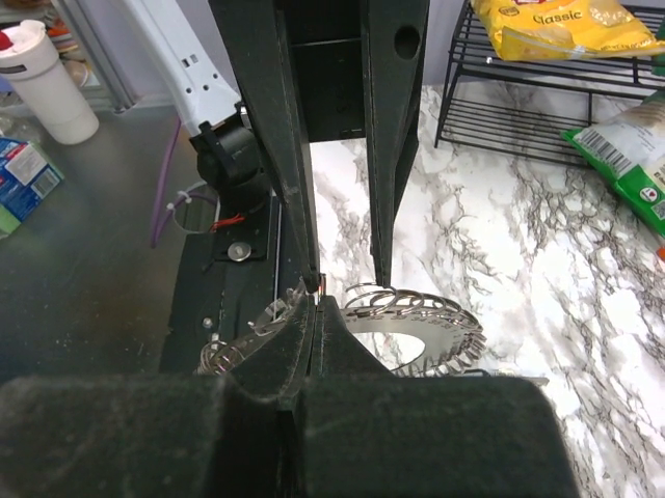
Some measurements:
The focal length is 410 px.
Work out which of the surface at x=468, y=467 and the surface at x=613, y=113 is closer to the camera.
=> The surface at x=468, y=467
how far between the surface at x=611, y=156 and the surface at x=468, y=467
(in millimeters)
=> 602 millimeters
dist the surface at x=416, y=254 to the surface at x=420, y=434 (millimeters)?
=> 493 millimeters
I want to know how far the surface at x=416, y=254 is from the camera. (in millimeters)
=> 514 millimeters
